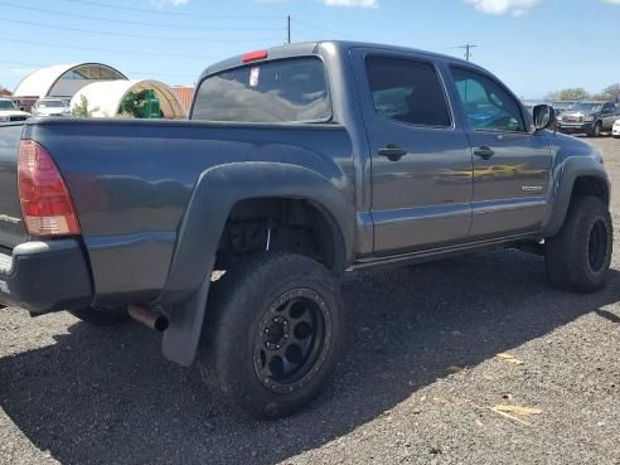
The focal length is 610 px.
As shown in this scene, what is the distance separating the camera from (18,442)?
112 inches

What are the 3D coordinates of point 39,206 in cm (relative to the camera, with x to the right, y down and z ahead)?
(-106, -10, 236)

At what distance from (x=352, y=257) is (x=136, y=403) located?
143cm

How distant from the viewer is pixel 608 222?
537cm

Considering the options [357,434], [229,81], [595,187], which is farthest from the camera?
[595,187]

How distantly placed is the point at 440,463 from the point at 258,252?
4.30 feet

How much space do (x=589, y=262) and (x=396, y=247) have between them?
7.77ft

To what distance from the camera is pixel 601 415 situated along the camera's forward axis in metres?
3.12

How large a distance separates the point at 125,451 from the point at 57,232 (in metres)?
1.11

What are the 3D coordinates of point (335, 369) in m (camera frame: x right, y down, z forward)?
(0.15, 0.81, 3.59)

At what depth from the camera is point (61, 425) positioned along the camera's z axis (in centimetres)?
302

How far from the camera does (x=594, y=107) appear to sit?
2945 cm

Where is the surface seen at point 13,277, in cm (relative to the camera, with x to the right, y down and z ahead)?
(-118, 18, 238)

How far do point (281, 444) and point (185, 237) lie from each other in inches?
42.3

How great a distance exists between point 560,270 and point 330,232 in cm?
265

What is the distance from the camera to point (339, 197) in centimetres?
324

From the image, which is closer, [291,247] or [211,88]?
[291,247]

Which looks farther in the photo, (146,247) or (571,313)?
(571,313)

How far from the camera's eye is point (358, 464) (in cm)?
268

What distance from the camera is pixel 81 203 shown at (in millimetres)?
2385

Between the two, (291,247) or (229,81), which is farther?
(229,81)

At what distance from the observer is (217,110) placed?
428 centimetres

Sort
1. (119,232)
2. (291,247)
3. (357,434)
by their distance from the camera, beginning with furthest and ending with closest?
1. (291,247)
2. (357,434)
3. (119,232)
